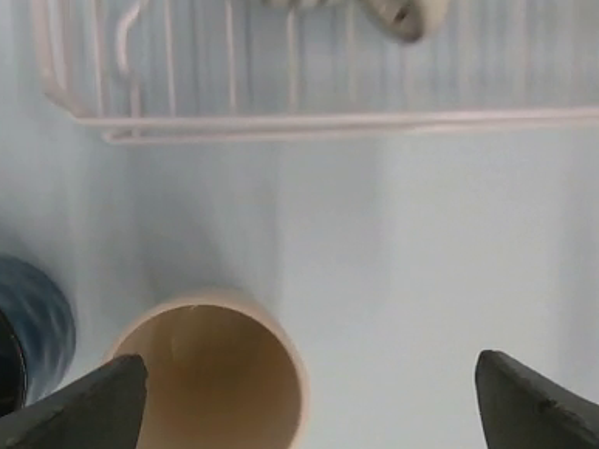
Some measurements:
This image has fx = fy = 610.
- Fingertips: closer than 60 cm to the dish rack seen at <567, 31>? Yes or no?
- yes
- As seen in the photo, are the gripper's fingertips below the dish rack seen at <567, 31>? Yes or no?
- Yes.
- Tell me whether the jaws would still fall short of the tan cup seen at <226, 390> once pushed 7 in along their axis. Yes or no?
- no
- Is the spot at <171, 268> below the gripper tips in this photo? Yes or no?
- No.
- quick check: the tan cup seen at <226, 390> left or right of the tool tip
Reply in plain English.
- For alignment with the tan cup seen at <226, 390>, the direction of travel is left.
